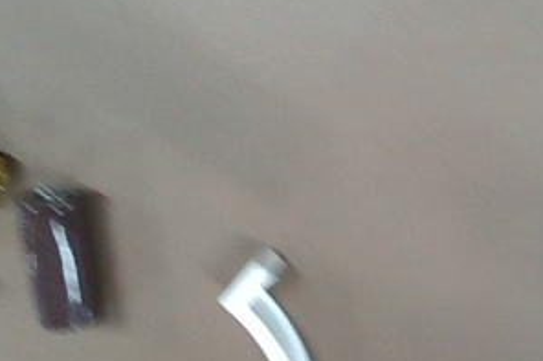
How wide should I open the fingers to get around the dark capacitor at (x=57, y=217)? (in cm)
3.1 cm.
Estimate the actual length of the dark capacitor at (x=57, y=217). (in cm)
6.4 cm.
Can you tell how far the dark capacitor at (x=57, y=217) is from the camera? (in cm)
31.1 cm.
